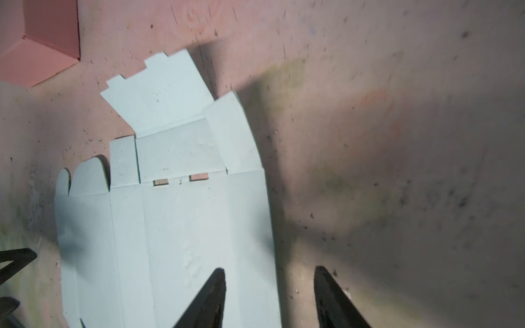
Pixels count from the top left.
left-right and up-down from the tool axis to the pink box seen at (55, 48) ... 0.221 m left and 0.108 m up
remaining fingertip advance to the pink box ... 0.171 m
